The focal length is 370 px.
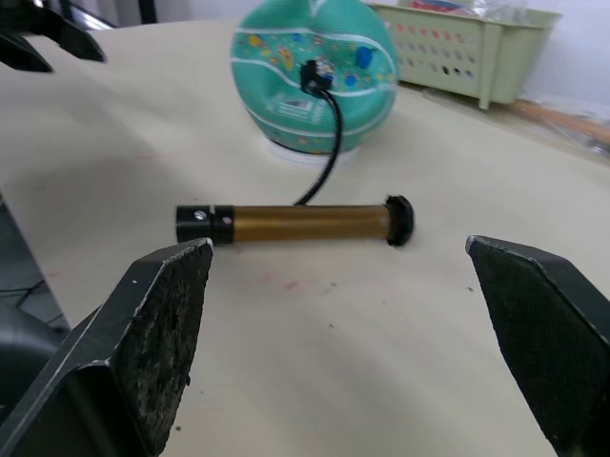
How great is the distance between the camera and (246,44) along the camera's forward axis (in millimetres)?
390

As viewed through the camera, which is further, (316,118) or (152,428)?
(316,118)

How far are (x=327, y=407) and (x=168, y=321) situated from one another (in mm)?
166

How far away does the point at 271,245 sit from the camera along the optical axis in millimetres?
312

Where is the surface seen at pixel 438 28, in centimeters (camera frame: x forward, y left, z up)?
(52.0, -18.6, 27.4)

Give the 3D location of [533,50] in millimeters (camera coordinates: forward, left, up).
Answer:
(484, -297, 226)

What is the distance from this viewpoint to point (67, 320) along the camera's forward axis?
0.785 feet

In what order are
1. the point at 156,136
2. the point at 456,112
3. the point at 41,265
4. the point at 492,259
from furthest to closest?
the point at 456,112, the point at 156,136, the point at 41,265, the point at 492,259

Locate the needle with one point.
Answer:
[313,73]

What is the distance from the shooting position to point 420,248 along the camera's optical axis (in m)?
0.317

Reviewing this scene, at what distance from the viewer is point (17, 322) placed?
1.359ft

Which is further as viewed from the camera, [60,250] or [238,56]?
[238,56]

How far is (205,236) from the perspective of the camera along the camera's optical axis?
27.5 cm

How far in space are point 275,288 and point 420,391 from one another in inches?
4.69

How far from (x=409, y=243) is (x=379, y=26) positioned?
20.5 cm

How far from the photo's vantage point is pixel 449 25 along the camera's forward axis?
0.510 metres

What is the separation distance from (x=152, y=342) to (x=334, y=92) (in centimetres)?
32.3

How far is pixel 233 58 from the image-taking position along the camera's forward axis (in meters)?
0.391
